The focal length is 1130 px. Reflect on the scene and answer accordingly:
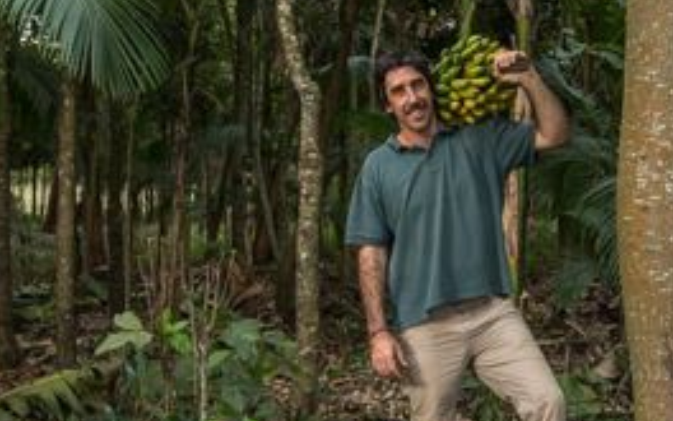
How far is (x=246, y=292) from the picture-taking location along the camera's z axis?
848 cm

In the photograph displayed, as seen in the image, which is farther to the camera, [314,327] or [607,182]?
[607,182]

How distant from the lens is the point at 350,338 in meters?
7.32

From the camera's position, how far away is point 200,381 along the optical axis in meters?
3.81

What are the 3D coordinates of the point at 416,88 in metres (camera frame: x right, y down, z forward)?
(0.27, -0.41, 3.75)

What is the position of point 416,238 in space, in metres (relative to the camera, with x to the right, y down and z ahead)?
(0.27, 0.09, 3.74)

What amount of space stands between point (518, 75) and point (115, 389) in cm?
261

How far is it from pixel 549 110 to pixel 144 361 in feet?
5.85

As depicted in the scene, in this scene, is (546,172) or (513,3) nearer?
(513,3)

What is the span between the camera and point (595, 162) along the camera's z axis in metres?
5.90

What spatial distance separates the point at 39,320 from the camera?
8.27 metres

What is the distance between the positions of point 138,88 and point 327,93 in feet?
11.3

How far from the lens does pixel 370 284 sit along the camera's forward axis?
12.6ft

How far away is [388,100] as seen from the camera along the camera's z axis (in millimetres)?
3798

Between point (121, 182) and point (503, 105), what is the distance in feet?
21.6

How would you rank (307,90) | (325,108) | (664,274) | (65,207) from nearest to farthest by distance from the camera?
(664,274), (307,90), (65,207), (325,108)

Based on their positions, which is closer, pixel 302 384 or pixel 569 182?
pixel 302 384

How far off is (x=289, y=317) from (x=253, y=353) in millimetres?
3965

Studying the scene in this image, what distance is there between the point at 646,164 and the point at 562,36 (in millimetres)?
5530

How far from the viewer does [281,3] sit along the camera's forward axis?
15.2 feet

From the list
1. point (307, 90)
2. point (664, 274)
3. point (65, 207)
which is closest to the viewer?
point (664, 274)

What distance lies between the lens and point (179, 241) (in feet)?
16.0

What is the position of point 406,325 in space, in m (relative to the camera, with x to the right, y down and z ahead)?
(0.23, 0.38, 3.74)
